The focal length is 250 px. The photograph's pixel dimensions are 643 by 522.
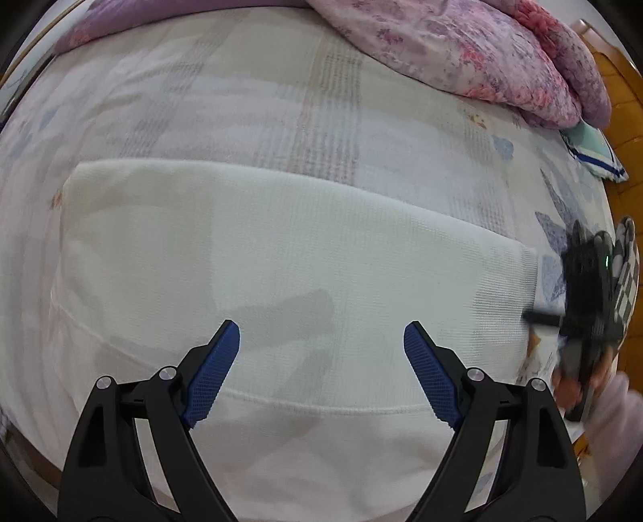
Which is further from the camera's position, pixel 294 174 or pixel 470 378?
pixel 294 174

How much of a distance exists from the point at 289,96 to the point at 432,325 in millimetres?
263

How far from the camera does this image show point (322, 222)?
0.190 metres

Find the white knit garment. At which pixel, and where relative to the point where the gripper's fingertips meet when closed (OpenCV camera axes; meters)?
(289, 257), offset (-0.024, -0.034, 0.050)

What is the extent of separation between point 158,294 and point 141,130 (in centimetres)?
17.5

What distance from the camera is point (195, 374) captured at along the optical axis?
7.4 centimetres

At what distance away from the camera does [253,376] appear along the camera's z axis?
0.517ft

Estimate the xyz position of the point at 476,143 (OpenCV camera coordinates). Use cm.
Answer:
(21.4, -15.7, 26.6)

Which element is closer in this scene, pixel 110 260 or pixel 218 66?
pixel 110 260

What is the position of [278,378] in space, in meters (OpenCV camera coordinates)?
(-0.031, 0.088, 0.160)

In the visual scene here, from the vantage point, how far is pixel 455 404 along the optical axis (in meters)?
0.063

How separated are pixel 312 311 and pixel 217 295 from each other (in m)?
0.070

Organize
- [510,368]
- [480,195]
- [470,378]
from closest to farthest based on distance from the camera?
1. [470,378]
2. [510,368]
3. [480,195]

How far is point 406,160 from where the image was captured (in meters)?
0.224

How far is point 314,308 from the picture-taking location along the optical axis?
176 mm

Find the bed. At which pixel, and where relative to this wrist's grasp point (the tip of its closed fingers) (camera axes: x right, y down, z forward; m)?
(248,100), offset (-0.075, -0.195, 0.079)

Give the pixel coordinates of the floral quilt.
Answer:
[462, 56]

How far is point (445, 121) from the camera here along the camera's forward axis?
26.1 centimetres

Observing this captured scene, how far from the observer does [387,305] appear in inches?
7.28

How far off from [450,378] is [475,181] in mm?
260
